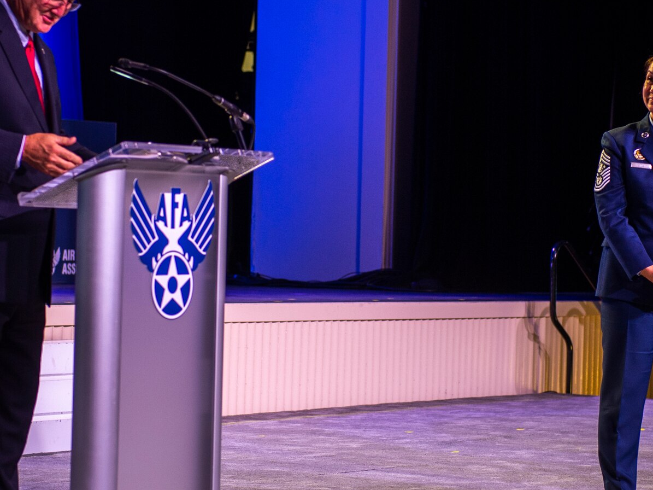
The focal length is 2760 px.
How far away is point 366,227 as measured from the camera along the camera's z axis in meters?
18.7

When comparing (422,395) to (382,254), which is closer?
(422,395)

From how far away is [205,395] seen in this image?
4991 millimetres

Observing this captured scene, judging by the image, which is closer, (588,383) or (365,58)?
(588,383)

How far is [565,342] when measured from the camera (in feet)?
49.1

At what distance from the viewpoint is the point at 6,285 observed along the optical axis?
516 centimetres

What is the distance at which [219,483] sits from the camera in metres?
5.24

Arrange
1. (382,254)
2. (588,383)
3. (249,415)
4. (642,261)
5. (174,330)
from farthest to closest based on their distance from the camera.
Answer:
(382,254) > (588,383) > (249,415) > (642,261) > (174,330)

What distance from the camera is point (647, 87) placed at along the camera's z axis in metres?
7.47

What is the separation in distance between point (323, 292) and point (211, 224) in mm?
10905

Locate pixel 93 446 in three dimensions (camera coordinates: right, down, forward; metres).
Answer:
(-0.40, 0.35, 4.75)

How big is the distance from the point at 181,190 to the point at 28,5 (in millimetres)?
558

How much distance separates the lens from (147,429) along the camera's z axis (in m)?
4.82

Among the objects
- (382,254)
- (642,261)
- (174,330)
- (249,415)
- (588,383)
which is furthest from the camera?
(382,254)

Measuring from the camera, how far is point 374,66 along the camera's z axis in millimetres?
18801

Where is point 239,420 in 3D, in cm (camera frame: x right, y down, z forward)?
(-36, 73, 1146)

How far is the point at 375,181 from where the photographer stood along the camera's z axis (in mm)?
18687

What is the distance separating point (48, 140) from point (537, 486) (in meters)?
3.58

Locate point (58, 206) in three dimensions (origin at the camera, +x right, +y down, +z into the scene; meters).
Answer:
(-0.50, -0.07, 5.18)

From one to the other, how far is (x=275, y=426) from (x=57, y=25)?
647 centimetres

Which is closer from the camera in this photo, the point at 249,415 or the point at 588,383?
the point at 249,415

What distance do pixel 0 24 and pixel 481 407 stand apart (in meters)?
8.02

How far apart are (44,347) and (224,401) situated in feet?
7.58
